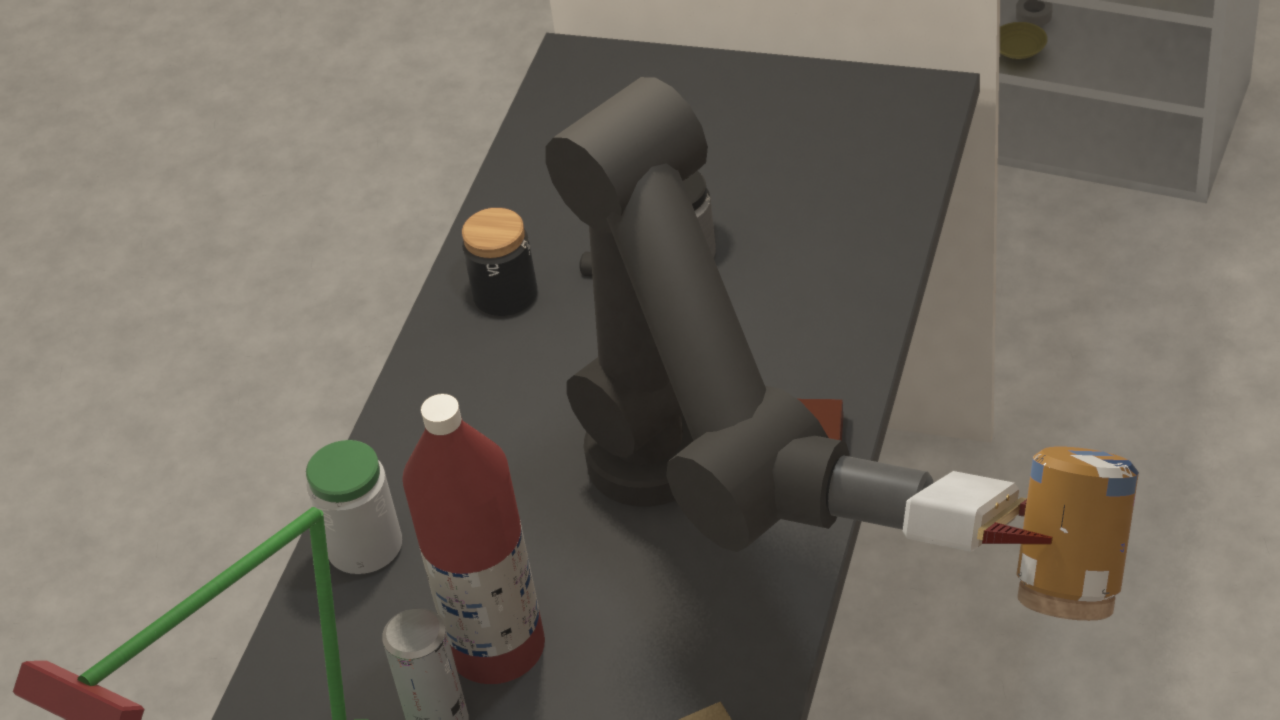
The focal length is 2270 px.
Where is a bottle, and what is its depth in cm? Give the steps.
Pixel: (473, 546)
Opposite edges: (420, 549), (521, 527)
Span in the image = sqrt((521 - 420)^2 + (549 - 527)^2) = 103 px
Physical span ≈ 8.7 cm
Depth = focal length * physical span / span in the image = 2270 * 8.7 / 103 = 191.7 cm
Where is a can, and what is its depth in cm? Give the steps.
Pixel: (423, 666)
Opposite edges: (393, 676), (453, 660)
Span in the image = sqrt((453 - 393)^2 + (676 - 660)^2) = 62 px
Physical span ≈ 5.1 cm
Depth = focal length * physical span / span in the image = 2270 * 5.1 / 62 = 186.7 cm
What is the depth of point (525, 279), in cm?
230.5
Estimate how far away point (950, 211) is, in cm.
275.7
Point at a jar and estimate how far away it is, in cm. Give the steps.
Pixel: (1080, 531)
Opposite edges: (1063, 618), (1088, 449)
Span in the image = sqrt((1088 - 1063)^2 + (618 - 449)^2) = 171 px
Physical span ≈ 12.7 cm
Depth = focal length * physical span / span in the image = 2270 * 12.7 / 171 = 168.6 cm
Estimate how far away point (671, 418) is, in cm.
208.1
